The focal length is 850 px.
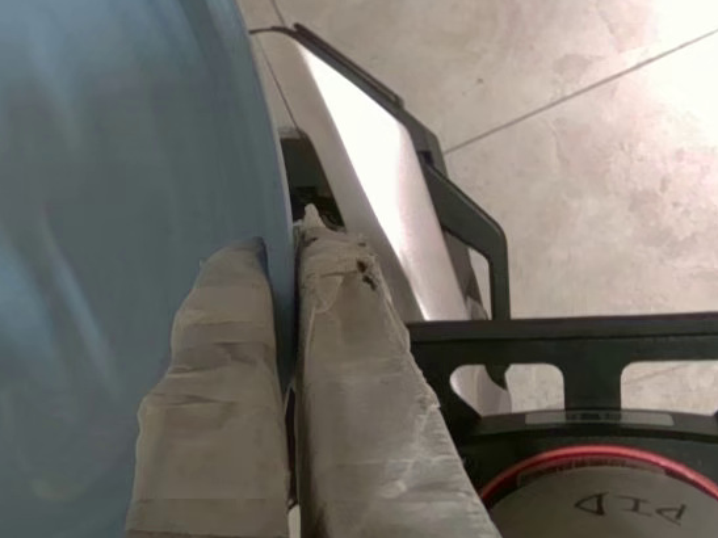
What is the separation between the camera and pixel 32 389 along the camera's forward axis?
0.623 ft

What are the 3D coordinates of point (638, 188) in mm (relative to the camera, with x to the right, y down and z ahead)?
(303, -88, 1007)

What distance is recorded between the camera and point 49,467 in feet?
0.623

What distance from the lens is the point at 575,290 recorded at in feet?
3.434

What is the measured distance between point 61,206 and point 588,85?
0.891 metres

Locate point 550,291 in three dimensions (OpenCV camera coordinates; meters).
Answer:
(0.220, 0.028, 1.053)

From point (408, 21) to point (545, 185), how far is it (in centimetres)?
24.5

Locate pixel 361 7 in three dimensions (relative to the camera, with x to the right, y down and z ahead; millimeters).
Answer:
(-1, -304, 1011)

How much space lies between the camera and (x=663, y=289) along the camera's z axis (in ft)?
3.377

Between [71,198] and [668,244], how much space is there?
933mm

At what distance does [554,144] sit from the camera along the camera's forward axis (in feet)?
3.315

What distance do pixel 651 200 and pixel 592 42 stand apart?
18.5 centimetres

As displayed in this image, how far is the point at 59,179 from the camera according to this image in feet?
0.568

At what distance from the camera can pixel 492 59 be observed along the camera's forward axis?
1001mm

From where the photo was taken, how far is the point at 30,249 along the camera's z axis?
0.595ft

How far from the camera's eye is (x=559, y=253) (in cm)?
104.0
